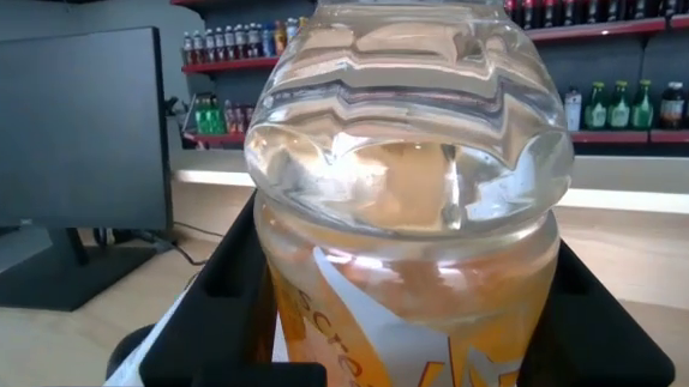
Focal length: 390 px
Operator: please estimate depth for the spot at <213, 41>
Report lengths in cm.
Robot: Depth: 225.6 centimetres.
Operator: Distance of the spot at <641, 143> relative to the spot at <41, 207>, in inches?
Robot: Best guess: 76.7 inches.
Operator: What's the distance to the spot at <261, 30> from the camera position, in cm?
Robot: It's roughly 212.4 centimetres from the lens.
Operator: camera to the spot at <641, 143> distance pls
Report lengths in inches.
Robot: Around 61.4 inches.
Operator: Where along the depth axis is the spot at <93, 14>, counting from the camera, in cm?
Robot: 356.8 centimetres, roughly.
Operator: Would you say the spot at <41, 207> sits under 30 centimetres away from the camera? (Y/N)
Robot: N.
